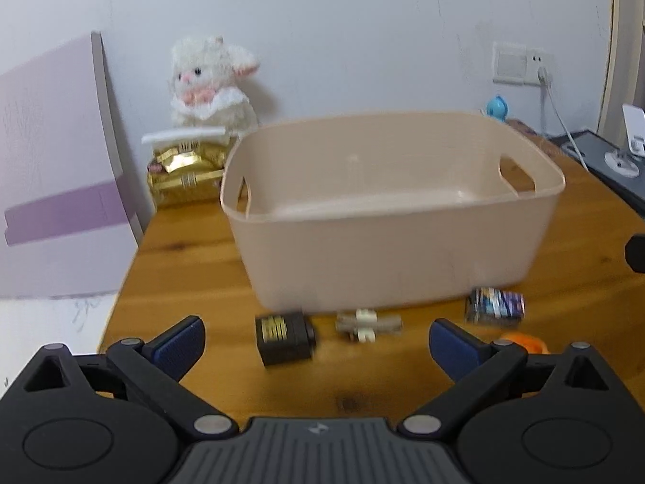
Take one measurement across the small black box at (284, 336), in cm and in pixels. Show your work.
True size ≈ 3.9 cm
Edge pixels: (281, 314), (289, 361)
Size in pixels = √((289 − 281)² + (361 − 314)²) = 48 px
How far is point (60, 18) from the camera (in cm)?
46.8
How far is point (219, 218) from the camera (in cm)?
46.5
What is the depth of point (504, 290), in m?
0.318
